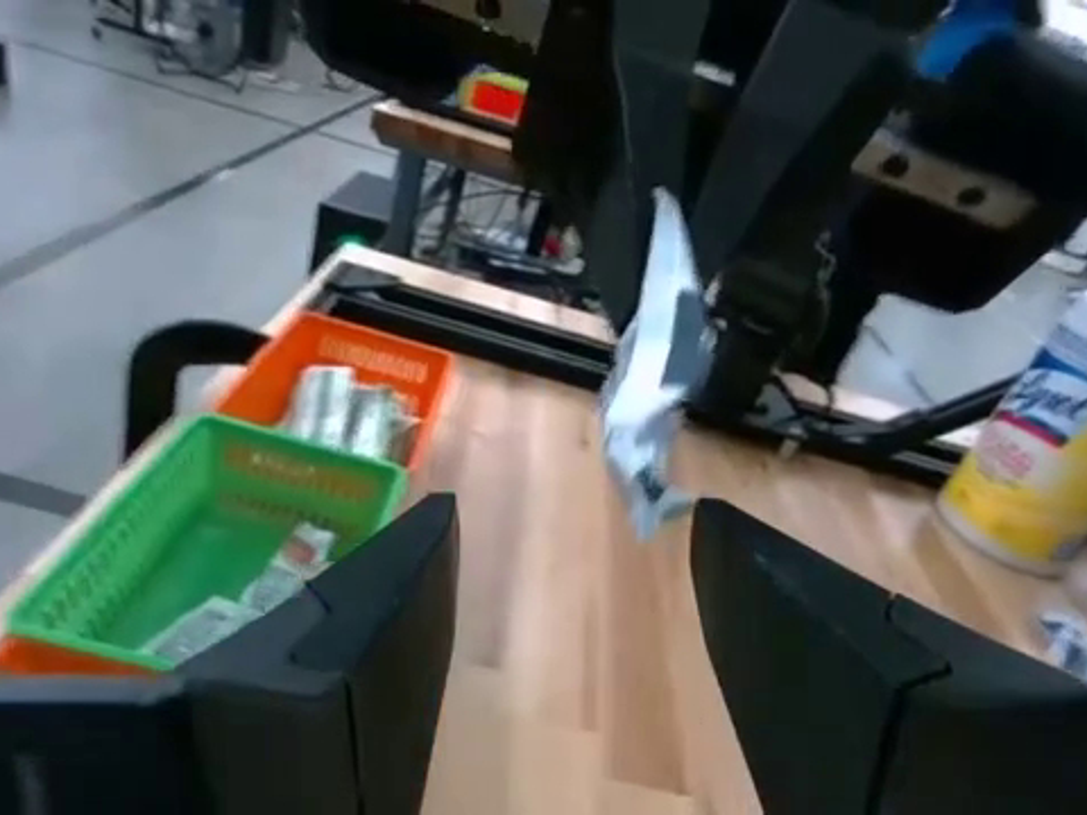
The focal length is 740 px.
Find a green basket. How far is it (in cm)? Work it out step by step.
Pixel: (184, 539)
Opposite edges: (150, 463), (237, 599)
Size in the image = √((237 − 150)² + (599 − 463)²) = 161 px
Real size ≈ 7.6 cm
Depth = focal length × real size ÷ size in the image = 740 × 7.6 ÷ 161 = 34.9 cm
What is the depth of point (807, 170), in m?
0.15
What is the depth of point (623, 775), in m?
0.33
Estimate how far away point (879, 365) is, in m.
3.45
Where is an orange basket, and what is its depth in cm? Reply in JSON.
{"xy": [390, 361], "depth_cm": 50.6}
